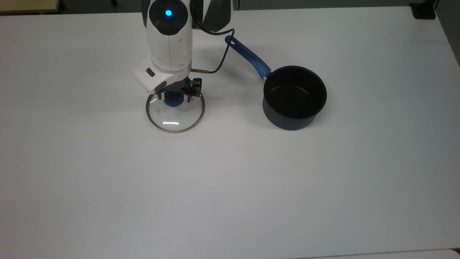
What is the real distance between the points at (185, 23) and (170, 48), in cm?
5.4
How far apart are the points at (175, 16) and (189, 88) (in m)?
0.30
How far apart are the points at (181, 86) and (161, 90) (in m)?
0.08
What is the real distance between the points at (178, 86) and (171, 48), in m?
0.17
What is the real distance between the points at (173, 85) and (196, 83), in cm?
7.9
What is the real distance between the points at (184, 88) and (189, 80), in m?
0.03
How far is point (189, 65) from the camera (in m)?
0.70
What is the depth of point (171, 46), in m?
0.59
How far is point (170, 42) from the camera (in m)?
0.58
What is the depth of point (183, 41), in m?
0.59
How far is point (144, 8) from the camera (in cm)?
62.4
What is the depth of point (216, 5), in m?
0.63
